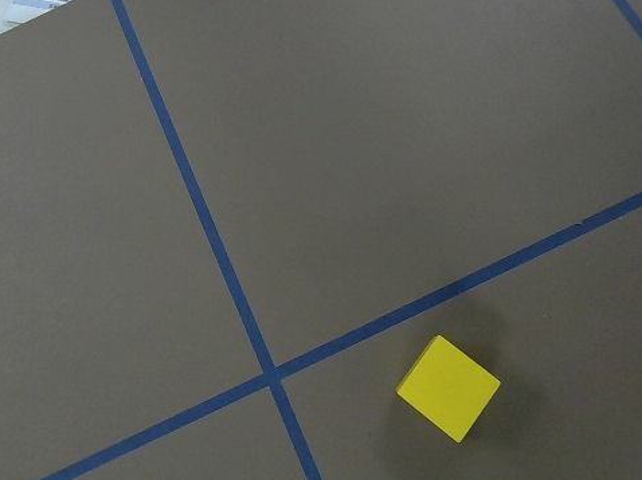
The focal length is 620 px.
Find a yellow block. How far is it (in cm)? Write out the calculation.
Position in the image: (447, 389)
Endpoints: (425, 418), (471, 358)
Apparent size = sqrt((471 - 425)**2 + (418 - 358)**2) = 76 px
Real size ~ 5.1 cm
Depth = focal length * real size / apparent size = 620 * 5.1 / 76 = 41.6 cm
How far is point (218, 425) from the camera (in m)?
0.48
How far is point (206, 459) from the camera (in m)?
0.47
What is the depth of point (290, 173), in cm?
53.1
